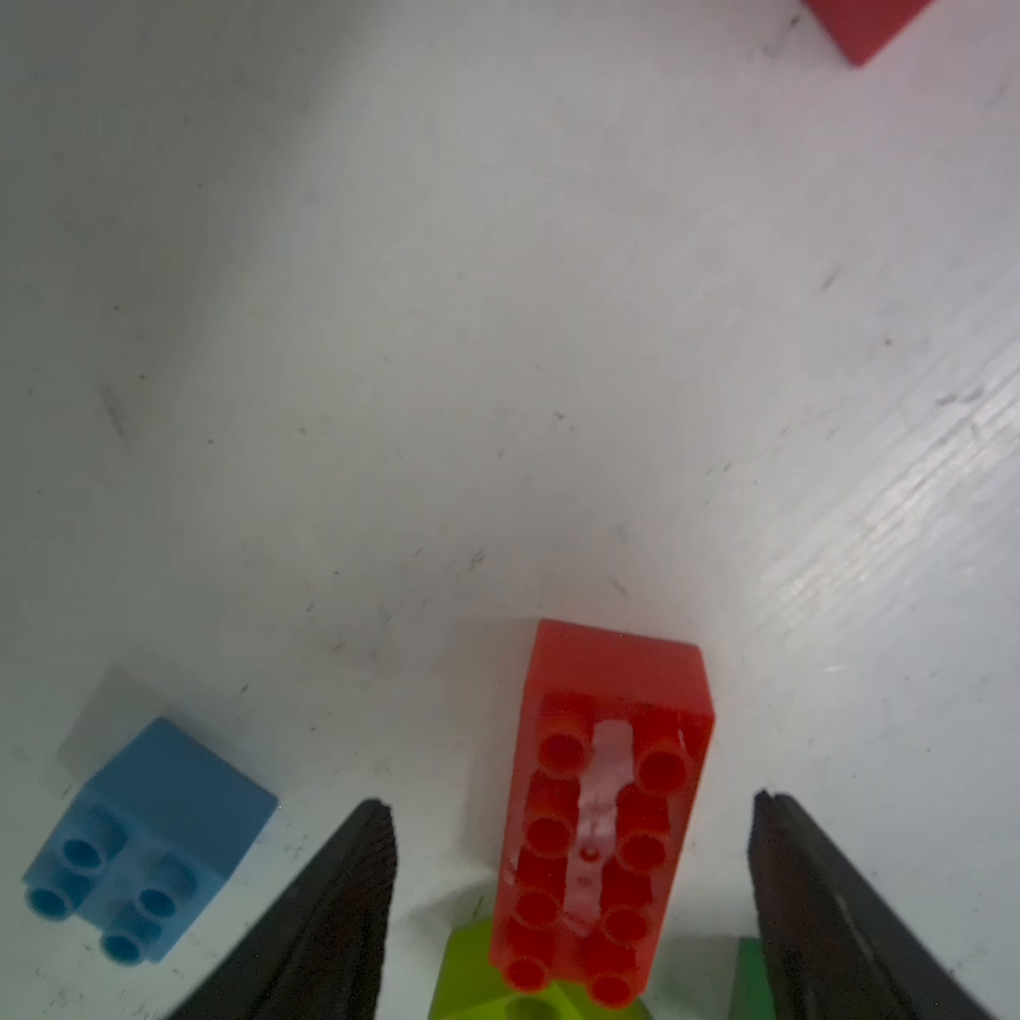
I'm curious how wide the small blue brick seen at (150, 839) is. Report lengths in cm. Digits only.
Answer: 3.1
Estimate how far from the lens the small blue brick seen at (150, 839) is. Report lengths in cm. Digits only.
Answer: 10.8
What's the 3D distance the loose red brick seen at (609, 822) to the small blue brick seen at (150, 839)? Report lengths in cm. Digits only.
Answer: 8.7
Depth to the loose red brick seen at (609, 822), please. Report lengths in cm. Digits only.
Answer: 9.9
